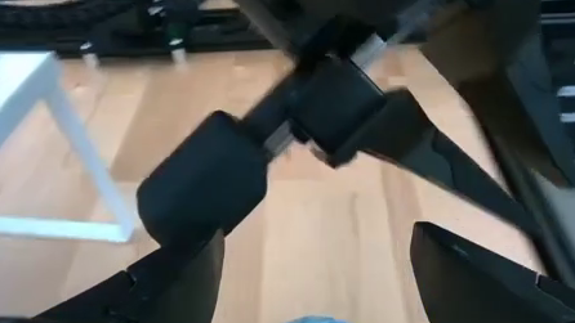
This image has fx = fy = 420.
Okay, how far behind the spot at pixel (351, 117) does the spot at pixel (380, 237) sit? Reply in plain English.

The additional distance from the camera to the spot at pixel (380, 237), beyond the spot at pixel (351, 117), is 184 millimetres.

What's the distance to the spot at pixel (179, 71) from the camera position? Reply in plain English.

The spot at pixel (179, 71) lies at roughly 476 millimetres from the camera.

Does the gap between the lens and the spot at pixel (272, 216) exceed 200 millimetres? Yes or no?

Yes.

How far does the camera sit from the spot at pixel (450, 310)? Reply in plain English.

The distance between the lens and the spot at pixel (450, 310) is 87 millimetres.

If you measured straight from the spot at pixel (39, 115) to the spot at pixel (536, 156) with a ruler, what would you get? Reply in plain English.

Straight-line distance, the spot at pixel (39, 115) to the spot at pixel (536, 156): 452 millimetres.

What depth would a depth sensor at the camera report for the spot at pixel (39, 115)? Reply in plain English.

The z-distance from the camera to the spot at pixel (39, 115) is 431 millimetres.

